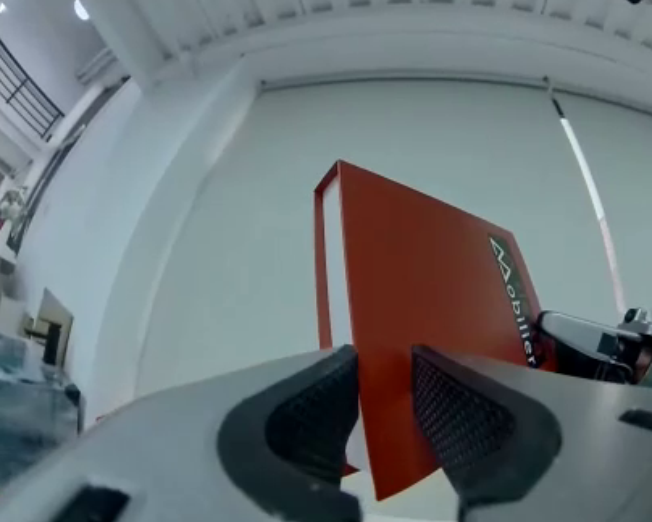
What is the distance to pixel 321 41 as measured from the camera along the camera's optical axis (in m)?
1.058

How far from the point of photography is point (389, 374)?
11.2 centimetres

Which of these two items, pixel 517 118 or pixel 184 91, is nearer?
pixel 517 118

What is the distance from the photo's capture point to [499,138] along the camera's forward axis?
0.757 m

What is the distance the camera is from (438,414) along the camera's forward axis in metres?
0.089

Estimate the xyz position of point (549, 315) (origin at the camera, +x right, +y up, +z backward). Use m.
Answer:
(0.207, -0.061, -0.171)

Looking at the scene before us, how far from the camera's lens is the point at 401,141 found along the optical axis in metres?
0.891

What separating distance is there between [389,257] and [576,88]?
1.688 m

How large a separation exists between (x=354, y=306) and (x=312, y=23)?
1.635 meters

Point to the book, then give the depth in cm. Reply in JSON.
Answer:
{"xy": [423, 299], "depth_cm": 12.6}

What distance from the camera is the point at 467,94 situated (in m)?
0.884

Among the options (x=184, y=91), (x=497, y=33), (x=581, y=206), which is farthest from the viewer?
(x=184, y=91)

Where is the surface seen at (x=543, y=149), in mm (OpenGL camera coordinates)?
(878, 447, -678)

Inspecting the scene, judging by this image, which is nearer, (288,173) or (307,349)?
(307,349)

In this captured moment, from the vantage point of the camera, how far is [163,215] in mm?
986

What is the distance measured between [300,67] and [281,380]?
5.375 feet

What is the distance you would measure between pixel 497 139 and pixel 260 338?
3.839ft

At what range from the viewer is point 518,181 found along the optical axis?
67.8cm
